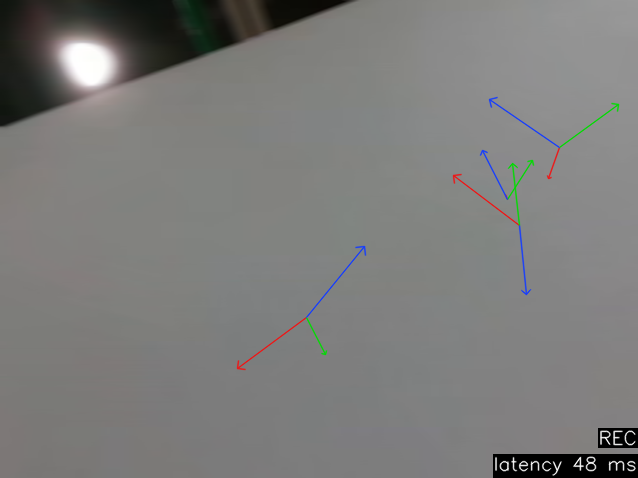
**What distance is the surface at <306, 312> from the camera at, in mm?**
680 mm

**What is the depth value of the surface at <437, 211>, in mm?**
726 mm

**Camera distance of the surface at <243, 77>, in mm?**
983 mm

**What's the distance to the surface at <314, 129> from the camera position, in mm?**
863 mm

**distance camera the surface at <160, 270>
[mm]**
762 mm

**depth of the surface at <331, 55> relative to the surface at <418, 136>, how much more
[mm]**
157 mm

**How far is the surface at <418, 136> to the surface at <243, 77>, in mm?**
272 mm

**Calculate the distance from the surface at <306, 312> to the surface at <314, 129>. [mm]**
256 mm

